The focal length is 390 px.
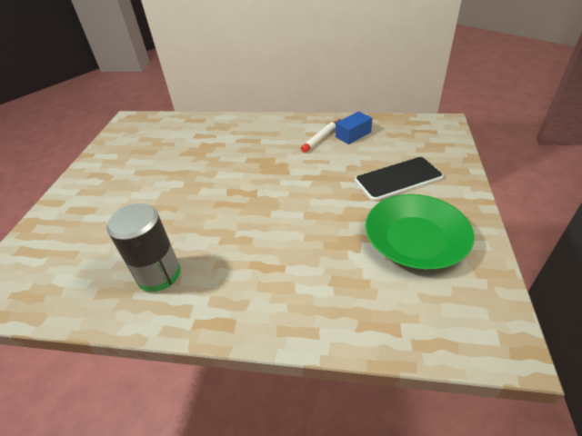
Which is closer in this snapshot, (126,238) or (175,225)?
(126,238)

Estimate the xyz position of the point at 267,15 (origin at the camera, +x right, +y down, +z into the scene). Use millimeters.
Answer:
(-64, -557, 1067)

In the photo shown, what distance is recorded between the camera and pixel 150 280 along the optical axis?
0.543 metres

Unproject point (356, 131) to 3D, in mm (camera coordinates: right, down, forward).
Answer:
(134, -179, 799)

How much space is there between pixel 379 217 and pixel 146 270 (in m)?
0.361

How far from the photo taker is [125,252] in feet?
1.653

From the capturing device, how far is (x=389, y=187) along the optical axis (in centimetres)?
68.8

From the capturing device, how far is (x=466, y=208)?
2.129 ft

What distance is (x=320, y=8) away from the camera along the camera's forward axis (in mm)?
1036

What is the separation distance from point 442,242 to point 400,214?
0.263 feet

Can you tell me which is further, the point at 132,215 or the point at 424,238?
the point at 424,238

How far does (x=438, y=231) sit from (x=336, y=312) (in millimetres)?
221

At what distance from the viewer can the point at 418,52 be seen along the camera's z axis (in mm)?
1078

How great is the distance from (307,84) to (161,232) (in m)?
0.827

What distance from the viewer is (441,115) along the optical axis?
2.841ft

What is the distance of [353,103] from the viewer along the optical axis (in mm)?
1210
